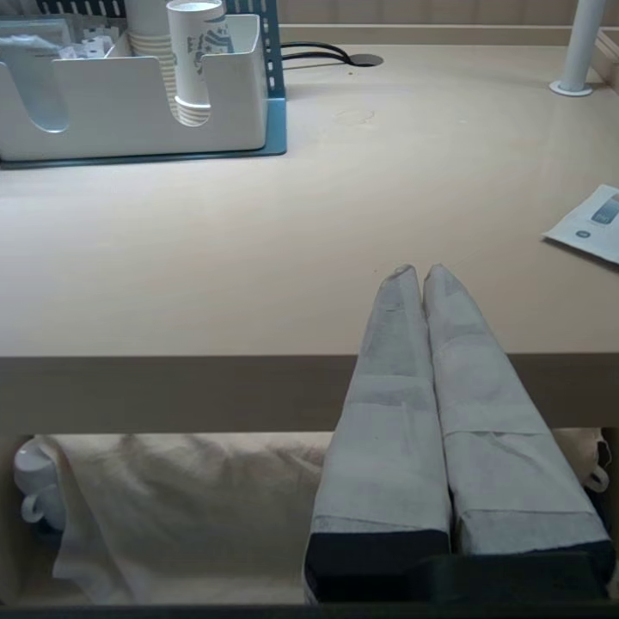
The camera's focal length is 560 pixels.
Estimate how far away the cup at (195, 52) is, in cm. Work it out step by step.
True span ≈ 5.7 cm
Opposite edges: (173, 55), (233, 48)
Span in pixels = √((233 − 173)² + (55 − 48)²) = 60 px
Depth = focal length × true span ÷ span in pixels = 560 × 5.7 ÷ 60 = 53.2 cm
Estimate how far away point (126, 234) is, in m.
0.488
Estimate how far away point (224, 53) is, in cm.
53.2
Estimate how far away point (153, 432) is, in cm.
44.8
